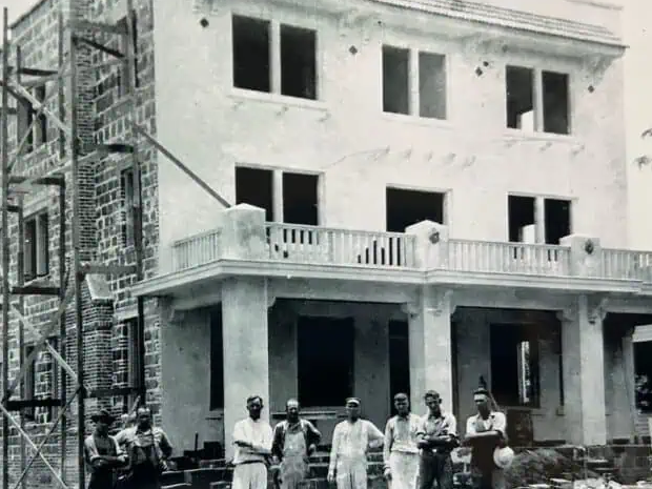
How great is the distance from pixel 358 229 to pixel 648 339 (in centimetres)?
1086

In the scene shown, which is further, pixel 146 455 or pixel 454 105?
pixel 454 105

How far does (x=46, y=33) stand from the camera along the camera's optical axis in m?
27.0

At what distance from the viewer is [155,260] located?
77.2ft

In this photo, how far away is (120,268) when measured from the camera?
22.7 meters

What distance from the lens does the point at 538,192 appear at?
27.6 m

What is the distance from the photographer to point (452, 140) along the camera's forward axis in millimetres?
26543

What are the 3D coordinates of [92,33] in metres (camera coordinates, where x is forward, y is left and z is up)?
(25.20, 4.51, 4.08)

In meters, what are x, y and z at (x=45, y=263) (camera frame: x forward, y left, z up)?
(27.73, 5.96, -0.40)

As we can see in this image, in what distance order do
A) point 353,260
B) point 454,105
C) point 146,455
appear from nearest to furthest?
1. point 146,455
2. point 353,260
3. point 454,105

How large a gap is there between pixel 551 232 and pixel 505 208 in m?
1.42

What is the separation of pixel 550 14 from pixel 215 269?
1075 cm

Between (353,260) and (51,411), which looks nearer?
(353,260)

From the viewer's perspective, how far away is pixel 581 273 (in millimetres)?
24280

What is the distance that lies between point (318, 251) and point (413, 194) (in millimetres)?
4848

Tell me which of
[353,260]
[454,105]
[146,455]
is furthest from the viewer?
[454,105]

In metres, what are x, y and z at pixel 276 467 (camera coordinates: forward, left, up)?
(17.84, 0.68, -3.04)

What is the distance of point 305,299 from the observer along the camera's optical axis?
22763mm

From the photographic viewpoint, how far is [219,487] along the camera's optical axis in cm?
2005

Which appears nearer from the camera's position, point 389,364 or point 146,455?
point 146,455

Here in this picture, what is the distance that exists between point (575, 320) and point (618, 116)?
5.85 metres

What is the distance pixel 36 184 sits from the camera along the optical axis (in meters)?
25.5

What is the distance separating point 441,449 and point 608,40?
15.2 m
